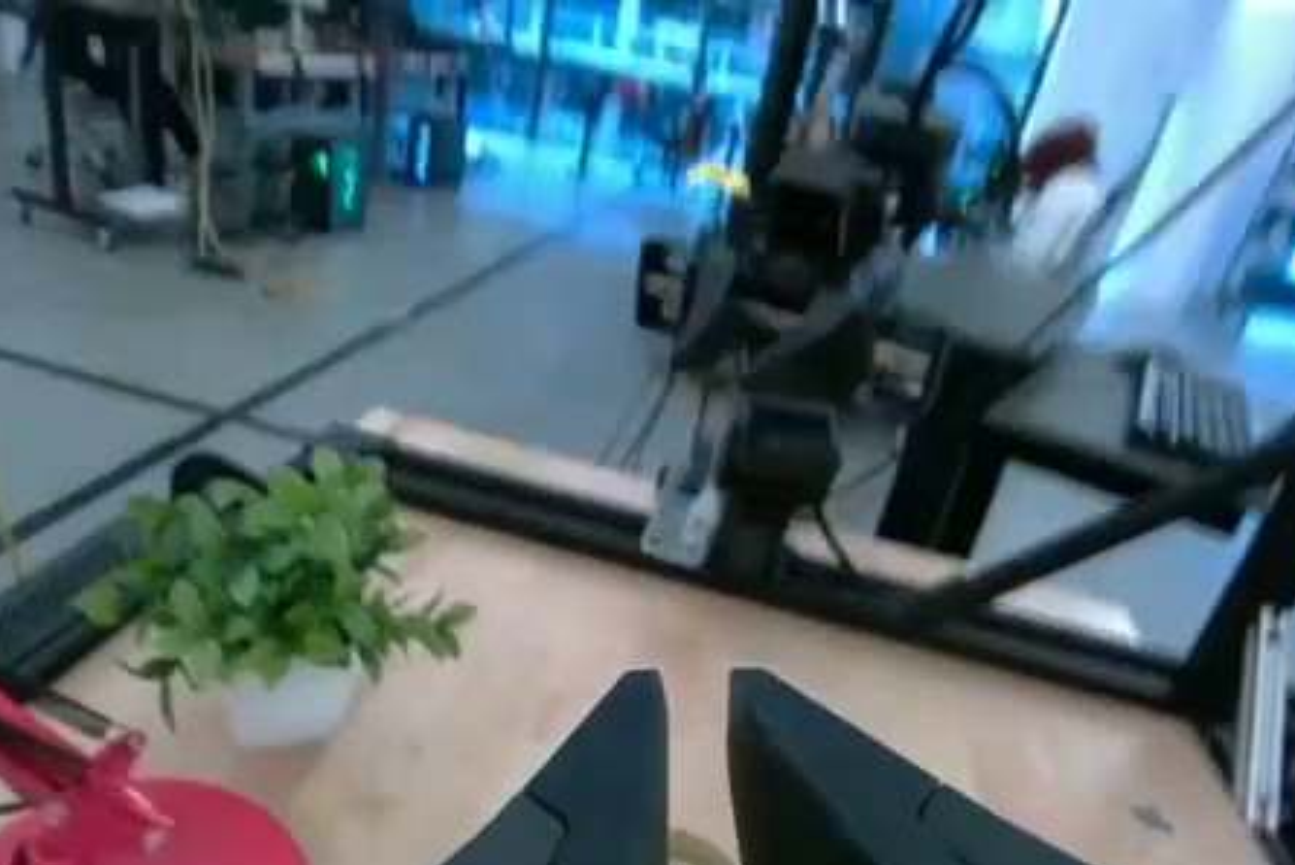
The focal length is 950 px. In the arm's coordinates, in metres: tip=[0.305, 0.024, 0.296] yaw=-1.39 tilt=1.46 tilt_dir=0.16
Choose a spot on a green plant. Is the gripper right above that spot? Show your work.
Green plant: at (254, 583)
Where the gripper would land: below the picture
Offset right in the picture ≈ -0.137 m
Offset up in the picture ≈ 0.280 m
Picture right, in the arm's axes = (cos(yaw), sin(yaw)) = (cos(-1.39), sin(-1.39)) = (0.180, -0.984)
Picture up, in the arm's axes = (-sin(yaw), cos(yaw)) = (0.984, 0.180)
Move = offset right × picture right + offset up × picture up = -0.137 × (0.180, -0.984) + 0.280 × (0.984, 0.180) = (0.251, 0.185) m
New position = tip + move = (0.305, 0.024) + (0.251, 0.185) = (0.556, 0.209) m
Distance to move = √(0.251² + 0.185²) = 0.312 m
Lined up (within 0.02 m)? 0.312 ≥ 0.02, so no
